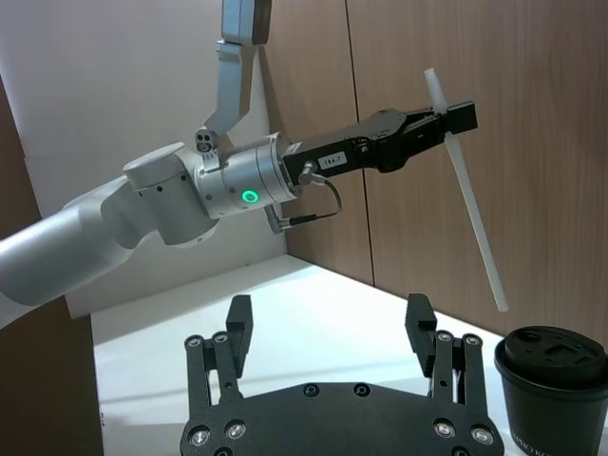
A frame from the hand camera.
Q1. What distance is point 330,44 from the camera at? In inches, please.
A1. 28.0 in.

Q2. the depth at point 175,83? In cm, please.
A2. 88.5 cm.

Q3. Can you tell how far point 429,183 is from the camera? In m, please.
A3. 0.584 m.

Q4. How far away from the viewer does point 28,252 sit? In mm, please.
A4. 338 mm.

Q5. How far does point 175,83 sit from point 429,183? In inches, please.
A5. 25.6 in.

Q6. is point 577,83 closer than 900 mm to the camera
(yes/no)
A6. Yes.

